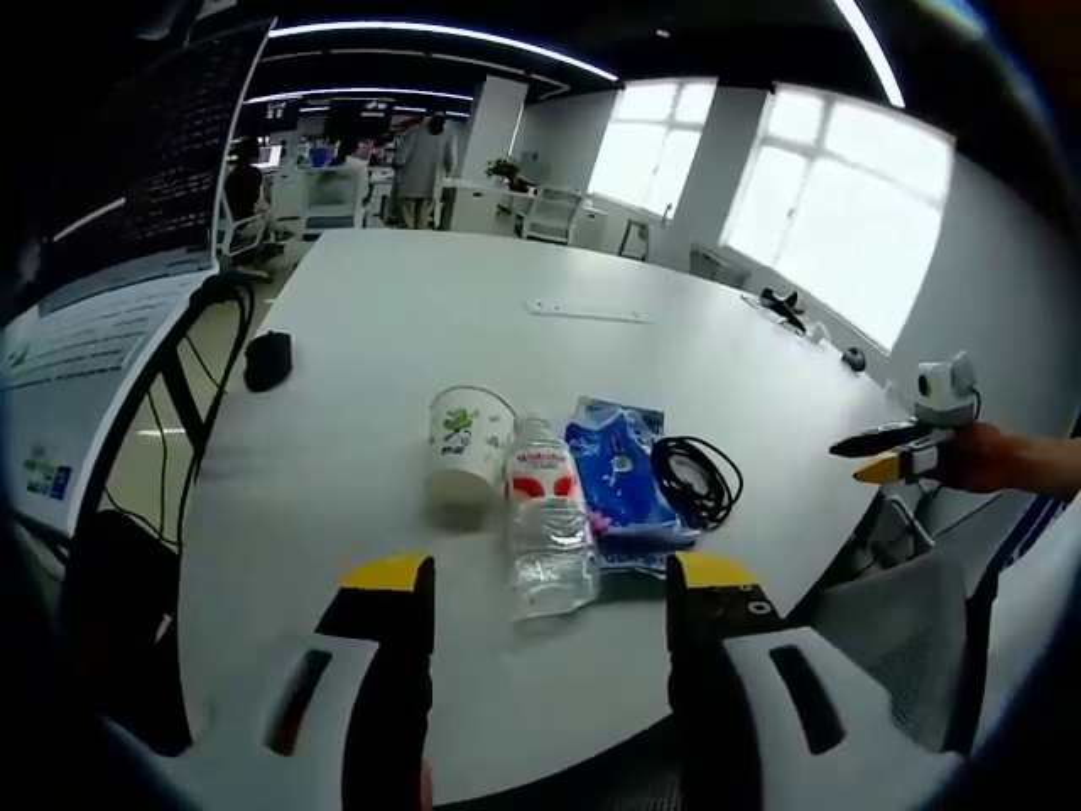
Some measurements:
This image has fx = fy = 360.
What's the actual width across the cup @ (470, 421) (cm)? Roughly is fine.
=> 6 centimetres wide.
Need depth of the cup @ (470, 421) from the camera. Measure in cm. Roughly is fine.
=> The cup @ (470, 421) sits about 26 centimetres away.
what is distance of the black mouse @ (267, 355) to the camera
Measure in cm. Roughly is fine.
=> The camera is 29 centimetres from the black mouse @ (267, 355).
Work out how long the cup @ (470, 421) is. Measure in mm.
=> Roughly 94 millimetres.
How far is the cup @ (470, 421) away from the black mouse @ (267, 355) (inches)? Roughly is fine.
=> Best guess: 10 inches.
